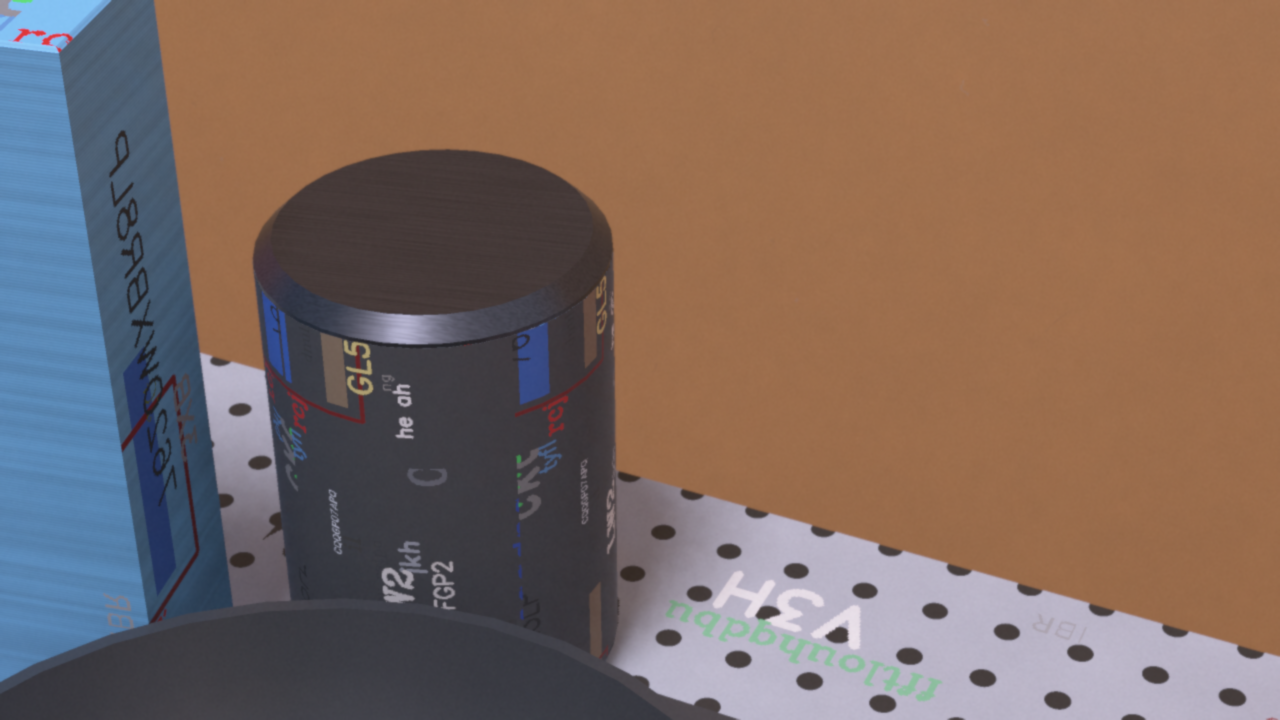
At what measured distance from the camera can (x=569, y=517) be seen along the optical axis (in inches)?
19.52

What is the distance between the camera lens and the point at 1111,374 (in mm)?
774

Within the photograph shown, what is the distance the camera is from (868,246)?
2.589 ft

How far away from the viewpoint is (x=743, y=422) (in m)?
0.852

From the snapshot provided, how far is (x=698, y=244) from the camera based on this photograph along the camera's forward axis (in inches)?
32.26

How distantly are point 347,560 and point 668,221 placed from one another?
13.64 inches

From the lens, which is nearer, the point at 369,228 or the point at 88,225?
the point at 88,225

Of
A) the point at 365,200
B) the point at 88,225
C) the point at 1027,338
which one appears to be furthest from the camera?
the point at 1027,338

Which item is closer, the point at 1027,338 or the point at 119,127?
the point at 119,127

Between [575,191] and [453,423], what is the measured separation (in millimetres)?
61

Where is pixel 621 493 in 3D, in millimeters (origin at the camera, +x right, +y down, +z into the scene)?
(-5, 33, 591)

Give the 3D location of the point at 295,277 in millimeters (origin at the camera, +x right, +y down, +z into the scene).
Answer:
(-68, -16, 469)

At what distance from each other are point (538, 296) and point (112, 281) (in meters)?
0.083

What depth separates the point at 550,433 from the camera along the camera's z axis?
1.574ft

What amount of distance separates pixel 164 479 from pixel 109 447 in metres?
0.024

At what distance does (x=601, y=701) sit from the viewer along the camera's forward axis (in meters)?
0.457

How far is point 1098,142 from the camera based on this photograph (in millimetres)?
731
